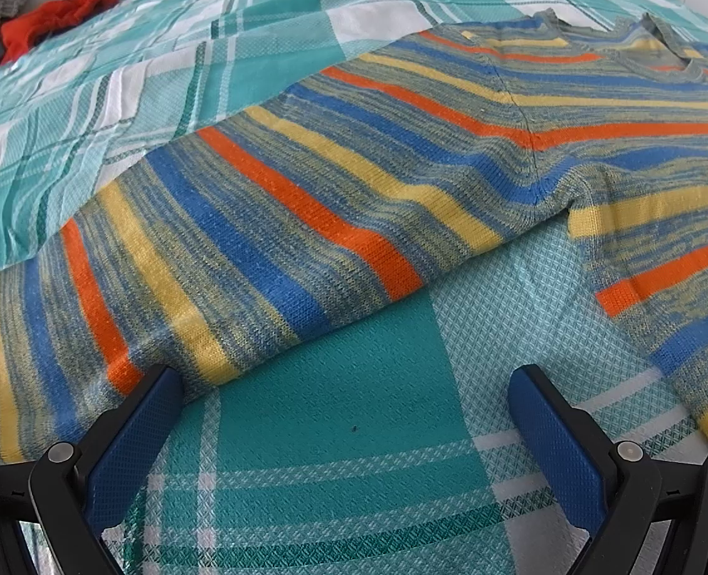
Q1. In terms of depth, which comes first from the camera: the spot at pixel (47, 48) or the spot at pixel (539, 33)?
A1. the spot at pixel (539, 33)

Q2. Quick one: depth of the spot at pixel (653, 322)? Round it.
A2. 0.09 meters

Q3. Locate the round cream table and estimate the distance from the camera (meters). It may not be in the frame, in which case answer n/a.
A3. n/a

